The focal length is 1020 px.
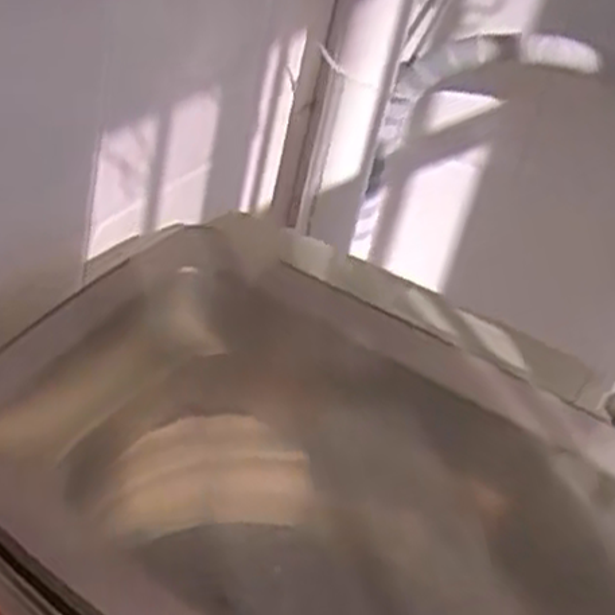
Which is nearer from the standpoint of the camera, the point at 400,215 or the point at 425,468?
the point at 425,468

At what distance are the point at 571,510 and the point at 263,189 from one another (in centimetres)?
64.0

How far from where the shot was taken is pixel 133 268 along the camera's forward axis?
832mm

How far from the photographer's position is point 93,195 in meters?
0.96

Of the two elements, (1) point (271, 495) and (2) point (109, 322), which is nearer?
(2) point (109, 322)

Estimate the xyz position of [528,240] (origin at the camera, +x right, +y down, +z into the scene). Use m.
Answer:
(0.274, -0.085, 1.304)

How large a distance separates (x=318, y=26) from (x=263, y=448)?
1.981 feet

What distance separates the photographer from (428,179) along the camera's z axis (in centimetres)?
129.5

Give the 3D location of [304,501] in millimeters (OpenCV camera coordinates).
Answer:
(-3, 171, 915)

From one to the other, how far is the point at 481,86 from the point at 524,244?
8.99 inches

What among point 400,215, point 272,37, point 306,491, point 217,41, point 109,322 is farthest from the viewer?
point 400,215

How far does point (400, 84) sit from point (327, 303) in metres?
0.43

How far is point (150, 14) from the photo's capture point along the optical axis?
843 millimetres

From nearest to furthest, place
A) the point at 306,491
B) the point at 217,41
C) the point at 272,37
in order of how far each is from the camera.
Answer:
the point at 306,491, the point at 217,41, the point at 272,37

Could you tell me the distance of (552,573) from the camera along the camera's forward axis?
2.724 ft

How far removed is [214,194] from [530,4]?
1.371 ft

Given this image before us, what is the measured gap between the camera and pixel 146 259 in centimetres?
84.6

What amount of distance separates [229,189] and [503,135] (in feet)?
1.10

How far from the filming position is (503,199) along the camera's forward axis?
50.97 inches

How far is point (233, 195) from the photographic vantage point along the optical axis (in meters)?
1.21

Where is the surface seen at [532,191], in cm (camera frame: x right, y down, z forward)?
(27.1, -14.1, 126.2)

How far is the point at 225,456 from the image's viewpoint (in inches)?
35.64

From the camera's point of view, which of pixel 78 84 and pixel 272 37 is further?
pixel 272 37
